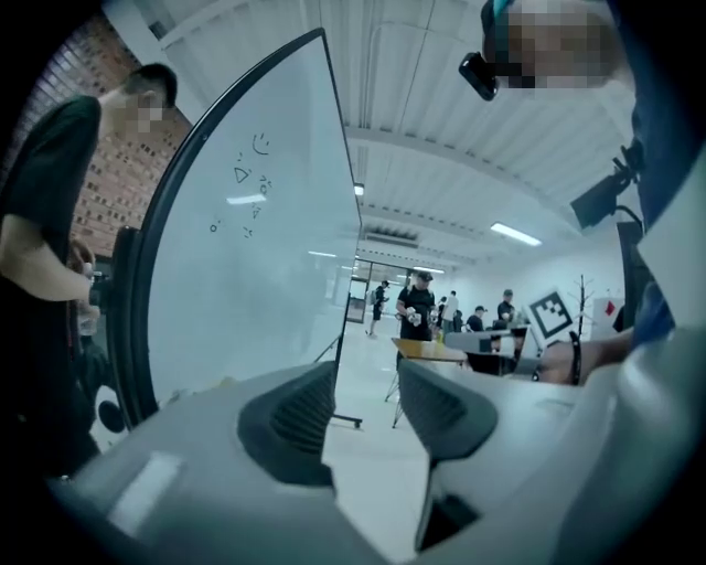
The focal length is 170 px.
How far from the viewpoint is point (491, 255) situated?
3.502 meters

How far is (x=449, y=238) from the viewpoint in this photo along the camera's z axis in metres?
3.378

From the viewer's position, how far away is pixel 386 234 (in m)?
3.769

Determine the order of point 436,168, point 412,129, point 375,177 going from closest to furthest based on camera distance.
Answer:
point 412,129 → point 436,168 → point 375,177

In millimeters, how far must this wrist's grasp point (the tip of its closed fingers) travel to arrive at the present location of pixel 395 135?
1922

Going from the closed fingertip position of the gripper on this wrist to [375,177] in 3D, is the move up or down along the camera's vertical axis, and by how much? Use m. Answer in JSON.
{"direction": "up", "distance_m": 1.456}

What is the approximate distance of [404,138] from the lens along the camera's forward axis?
50.67 inches

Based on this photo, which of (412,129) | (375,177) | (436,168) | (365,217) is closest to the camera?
(412,129)

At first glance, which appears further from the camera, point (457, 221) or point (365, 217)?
point (365, 217)

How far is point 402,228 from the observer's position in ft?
11.246

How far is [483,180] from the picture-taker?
1536 millimetres

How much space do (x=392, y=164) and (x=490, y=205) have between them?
1.582m

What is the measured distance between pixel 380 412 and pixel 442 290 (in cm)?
391.8

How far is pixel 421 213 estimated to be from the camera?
269.1 centimetres

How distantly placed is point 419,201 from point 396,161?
867mm

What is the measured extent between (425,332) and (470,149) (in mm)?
2033

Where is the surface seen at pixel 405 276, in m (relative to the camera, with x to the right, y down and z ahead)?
(1.239, -0.126, 4.217)

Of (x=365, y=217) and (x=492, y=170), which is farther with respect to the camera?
(x=365, y=217)

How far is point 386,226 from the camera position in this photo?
3.456 metres

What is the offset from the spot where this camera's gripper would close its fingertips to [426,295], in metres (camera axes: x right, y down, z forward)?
(0.798, 0.111, 1.756)

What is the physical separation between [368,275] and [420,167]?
2821mm

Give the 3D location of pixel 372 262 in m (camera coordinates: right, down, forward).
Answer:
(0.374, -0.490, 4.196)

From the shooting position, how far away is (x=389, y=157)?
1618 millimetres

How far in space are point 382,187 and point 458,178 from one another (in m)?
1.037

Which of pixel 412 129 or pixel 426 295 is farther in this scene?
pixel 426 295

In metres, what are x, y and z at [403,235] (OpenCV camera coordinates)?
(1.060, -1.066, 3.725)
